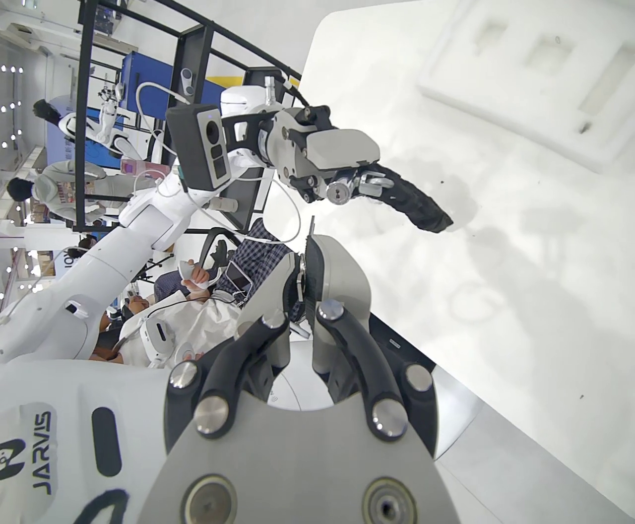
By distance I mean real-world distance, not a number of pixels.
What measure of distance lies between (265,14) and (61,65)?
4.886 metres

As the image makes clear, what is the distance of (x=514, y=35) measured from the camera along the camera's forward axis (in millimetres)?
299

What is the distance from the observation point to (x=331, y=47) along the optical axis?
0.561 metres

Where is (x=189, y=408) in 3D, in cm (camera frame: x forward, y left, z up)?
(6.2, 3.2, -4.2)

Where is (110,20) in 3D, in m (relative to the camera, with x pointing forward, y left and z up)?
(3.662, 3.464, 4.097)

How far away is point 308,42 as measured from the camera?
136.7cm

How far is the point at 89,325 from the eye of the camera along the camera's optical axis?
362mm

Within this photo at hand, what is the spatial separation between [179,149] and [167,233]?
30.2 centimetres

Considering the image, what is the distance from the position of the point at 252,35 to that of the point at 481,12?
2053 mm

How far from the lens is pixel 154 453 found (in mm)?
225

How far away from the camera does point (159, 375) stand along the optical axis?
29.7cm

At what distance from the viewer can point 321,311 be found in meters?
0.085

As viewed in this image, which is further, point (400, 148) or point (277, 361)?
point (400, 148)

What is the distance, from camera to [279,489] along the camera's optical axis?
4.5cm

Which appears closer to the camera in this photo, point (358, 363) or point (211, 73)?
point (358, 363)

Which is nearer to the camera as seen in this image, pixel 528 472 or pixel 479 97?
pixel 479 97

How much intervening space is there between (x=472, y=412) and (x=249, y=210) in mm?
1194

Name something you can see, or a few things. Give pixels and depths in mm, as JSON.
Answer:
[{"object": "key", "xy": [300, 286], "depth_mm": 119}]
